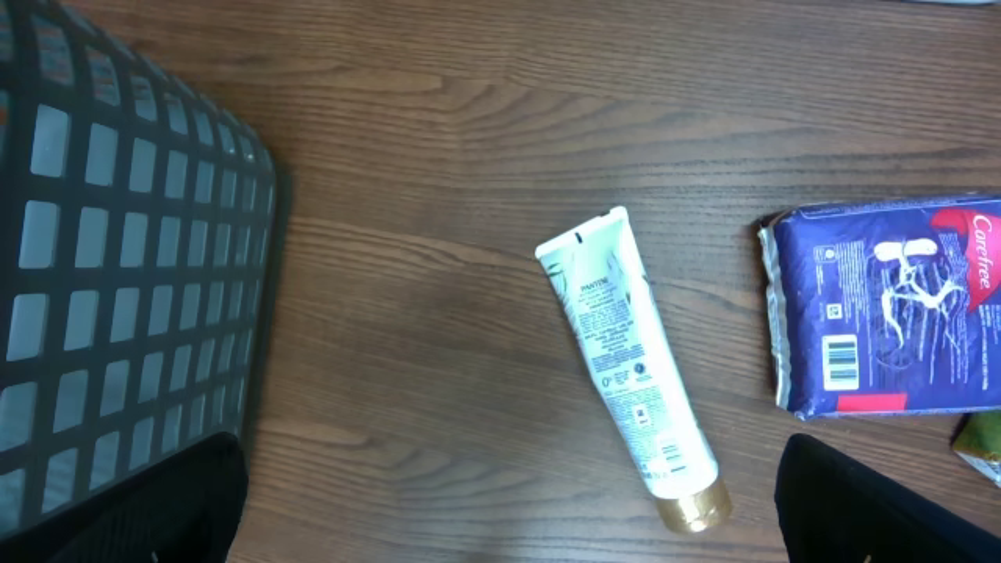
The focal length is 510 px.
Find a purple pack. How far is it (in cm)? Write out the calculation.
Position in the image: (884, 266)
Edge pixels: (879, 203), (888, 414)
Apparent size = √((888 - 879)² + (414 - 203)²) = 211 px
Real size ≈ 12.5 cm
Distance = focal length · real size / apparent size = 510 · 12.5 / 211 = 30.2 cm
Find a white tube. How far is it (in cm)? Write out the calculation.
Position in the image: (588, 258)
Edge pixels: (578, 228), (699, 492)
Apparent size = √((699 - 578)² + (492 - 228)²) = 290 px
Real size ≈ 18.9 cm
Distance = focal length · real size / apparent size = 510 · 18.9 / 290 = 33.2 cm
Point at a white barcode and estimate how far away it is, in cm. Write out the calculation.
Position in the image: (839, 343)
Edge pixels: (839, 334), (842, 389)
Apparent size = √((842 - 839)² + (389 - 334)²) = 55 px
Real size ≈ 3.3 cm
Distance = focal length · real size / apparent size = 510 · 3.3 / 55 = 30.6 cm
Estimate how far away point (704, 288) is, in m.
0.363
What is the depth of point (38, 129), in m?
0.187
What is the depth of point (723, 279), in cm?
36.1
